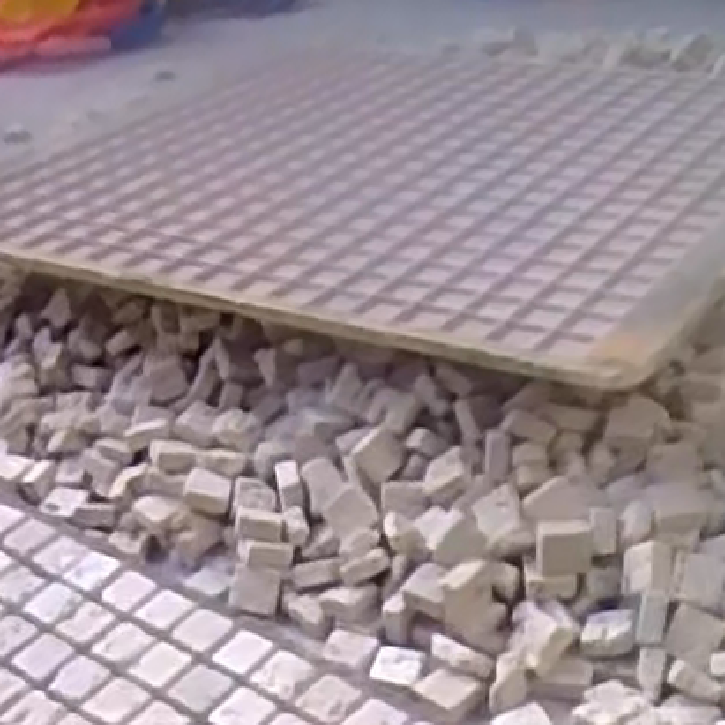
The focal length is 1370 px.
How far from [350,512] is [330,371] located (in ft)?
0.202

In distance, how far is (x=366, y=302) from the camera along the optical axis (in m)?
0.469

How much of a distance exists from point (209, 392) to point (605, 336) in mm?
158

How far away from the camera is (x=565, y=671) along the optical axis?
0.404m

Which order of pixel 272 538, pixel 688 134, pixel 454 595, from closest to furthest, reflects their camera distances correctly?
pixel 454 595, pixel 272 538, pixel 688 134

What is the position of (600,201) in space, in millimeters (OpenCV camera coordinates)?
(94, -63, 539)

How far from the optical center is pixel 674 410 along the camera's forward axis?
0.456 meters

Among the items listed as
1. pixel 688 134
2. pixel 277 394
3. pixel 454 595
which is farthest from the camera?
pixel 688 134

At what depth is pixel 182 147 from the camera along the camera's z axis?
0.643 meters

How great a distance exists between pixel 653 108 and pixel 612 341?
239mm

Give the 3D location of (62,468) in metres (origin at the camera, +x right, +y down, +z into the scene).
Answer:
(-0.110, 0.039, 0.509)

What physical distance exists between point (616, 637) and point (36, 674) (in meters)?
0.177

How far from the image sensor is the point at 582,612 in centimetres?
41.6

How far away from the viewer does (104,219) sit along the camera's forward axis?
55.6cm

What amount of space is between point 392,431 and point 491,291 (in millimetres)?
60

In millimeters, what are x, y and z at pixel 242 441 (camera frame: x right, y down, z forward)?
(-42, 28, 485)

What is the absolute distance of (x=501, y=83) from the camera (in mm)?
674

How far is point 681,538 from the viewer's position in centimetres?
41.6

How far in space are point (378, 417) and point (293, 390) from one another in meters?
0.046

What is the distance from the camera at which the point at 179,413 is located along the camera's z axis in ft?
1.653

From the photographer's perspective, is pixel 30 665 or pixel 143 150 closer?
pixel 30 665

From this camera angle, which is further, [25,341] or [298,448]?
[25,341]

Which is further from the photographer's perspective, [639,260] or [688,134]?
[688,134]
